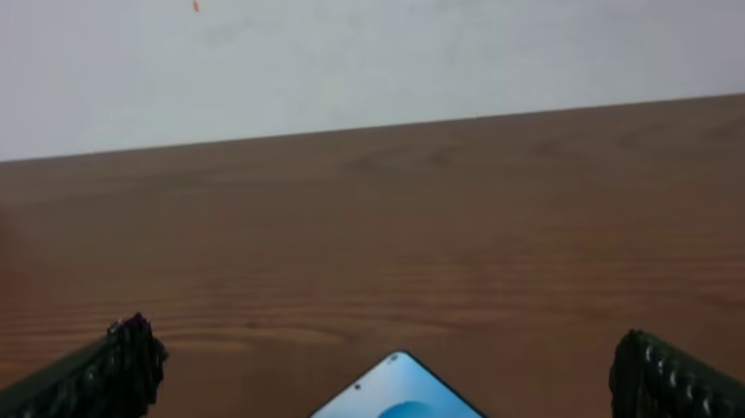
sideways and vertical correction to aim the gripper at the phone at column 399, row 411? (in cm)
Answer: Right: 0.8 centimeters; down: 15.2 centimeters
how much further forward from fingertips to the phone at column 399, row 411
(in cm)
Answer: 11.0 centimeters
